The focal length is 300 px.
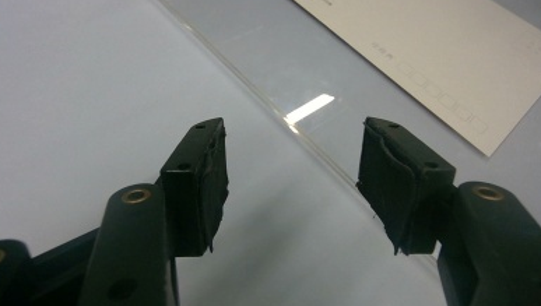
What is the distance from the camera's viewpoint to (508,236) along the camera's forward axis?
2.35 inches

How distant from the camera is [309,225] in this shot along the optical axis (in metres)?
0.156

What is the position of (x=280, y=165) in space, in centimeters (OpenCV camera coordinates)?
(0.6, 0.7, 17.1)

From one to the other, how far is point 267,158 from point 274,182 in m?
0.015

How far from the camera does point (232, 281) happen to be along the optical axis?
13.9 centimetres

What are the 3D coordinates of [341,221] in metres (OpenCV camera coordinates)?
(0.037, 0.036, 0.158)

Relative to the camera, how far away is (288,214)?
0.158 m

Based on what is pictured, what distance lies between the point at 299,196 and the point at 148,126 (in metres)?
0.095

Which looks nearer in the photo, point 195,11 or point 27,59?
point 27,59

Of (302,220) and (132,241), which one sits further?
(302,220)

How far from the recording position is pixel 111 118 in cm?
17.7

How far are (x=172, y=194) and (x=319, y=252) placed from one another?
94 mm

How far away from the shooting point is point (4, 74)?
18.1cm

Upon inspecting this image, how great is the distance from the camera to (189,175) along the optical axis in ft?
0.254

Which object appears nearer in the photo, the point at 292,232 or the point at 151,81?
the point at 292,232

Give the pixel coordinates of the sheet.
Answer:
[432, 44]

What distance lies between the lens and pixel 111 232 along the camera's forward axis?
0.209ft

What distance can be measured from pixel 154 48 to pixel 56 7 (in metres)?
0.075
